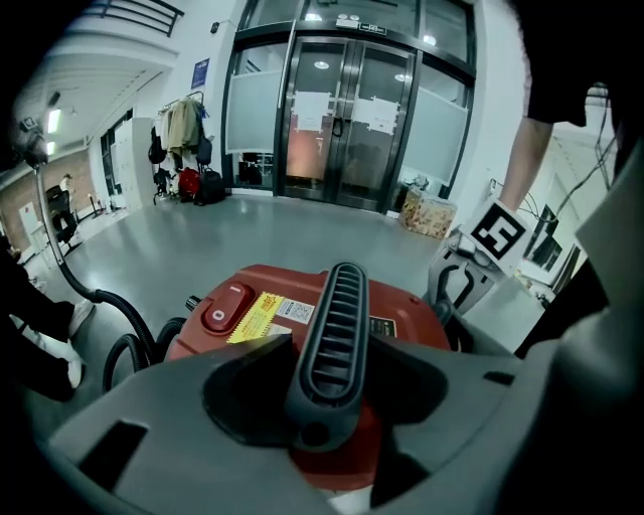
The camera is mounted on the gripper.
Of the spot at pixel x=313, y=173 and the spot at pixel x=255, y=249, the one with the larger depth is the spot at pixel x=313, y=173.
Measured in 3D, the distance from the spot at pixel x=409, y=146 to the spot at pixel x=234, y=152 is 2.6 meters.
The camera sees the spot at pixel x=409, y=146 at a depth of 1.6 meters.
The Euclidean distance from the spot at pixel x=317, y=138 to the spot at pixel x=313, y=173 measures 0.5 meters.
